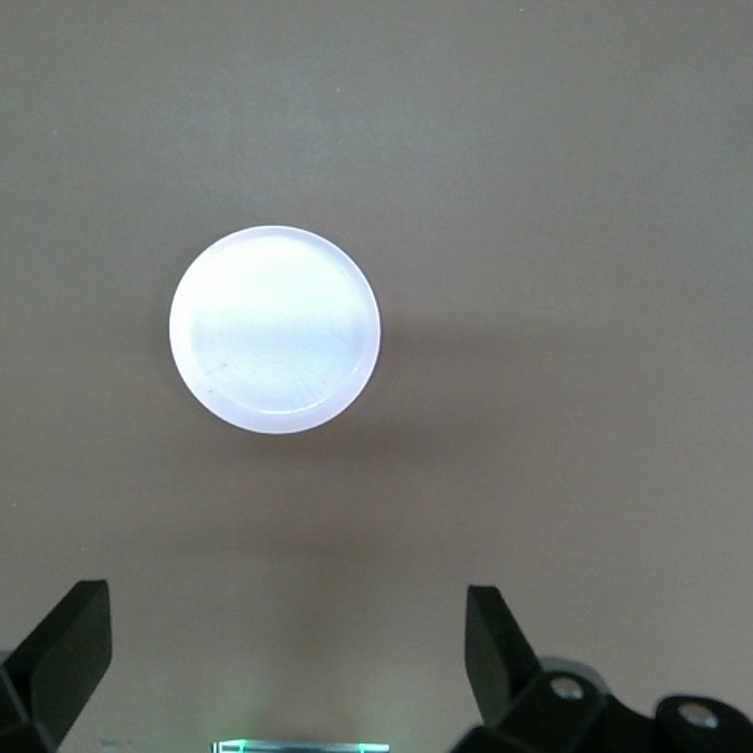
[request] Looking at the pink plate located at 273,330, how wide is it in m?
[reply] Approximately 0.185 meters.
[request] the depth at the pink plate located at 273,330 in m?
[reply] Approximately 0.544 meters.
